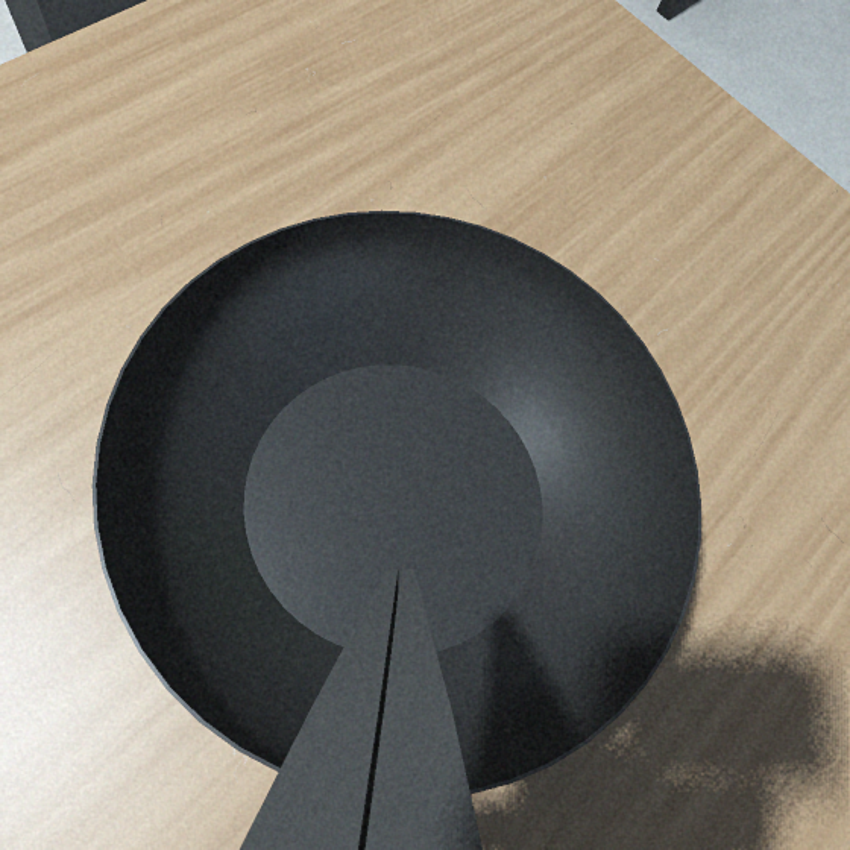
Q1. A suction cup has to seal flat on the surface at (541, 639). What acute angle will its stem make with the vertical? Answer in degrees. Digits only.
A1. 41

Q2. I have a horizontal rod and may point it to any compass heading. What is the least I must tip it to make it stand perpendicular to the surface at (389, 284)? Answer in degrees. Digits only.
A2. 41

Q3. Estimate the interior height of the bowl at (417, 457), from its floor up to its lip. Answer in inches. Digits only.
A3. 2

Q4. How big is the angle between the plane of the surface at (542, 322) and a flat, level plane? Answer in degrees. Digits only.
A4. 52

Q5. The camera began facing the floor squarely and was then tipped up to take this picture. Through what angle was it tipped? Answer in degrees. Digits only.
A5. 24

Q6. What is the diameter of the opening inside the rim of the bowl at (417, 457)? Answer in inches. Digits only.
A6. 8

